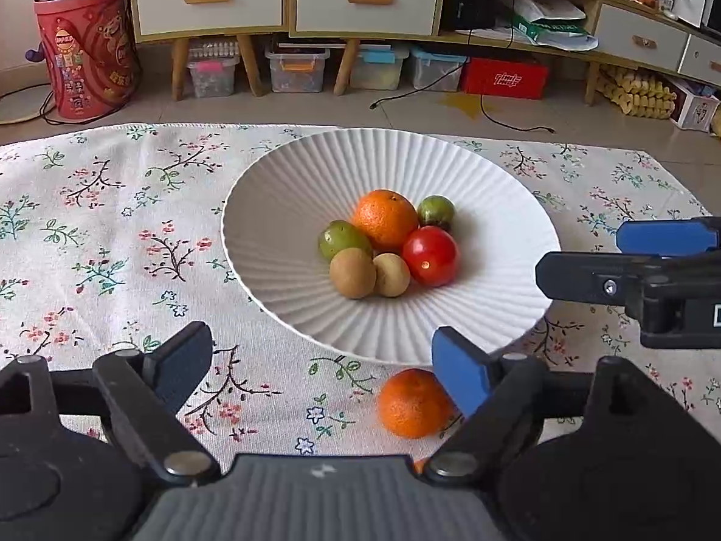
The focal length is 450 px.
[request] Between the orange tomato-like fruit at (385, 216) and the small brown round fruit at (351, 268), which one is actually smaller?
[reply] small brown round fruit
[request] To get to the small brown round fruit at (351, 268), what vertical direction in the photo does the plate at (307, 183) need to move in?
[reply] down
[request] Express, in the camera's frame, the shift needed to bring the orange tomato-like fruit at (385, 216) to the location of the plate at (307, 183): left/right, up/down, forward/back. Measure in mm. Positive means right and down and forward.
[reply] (-50, -24, 39)
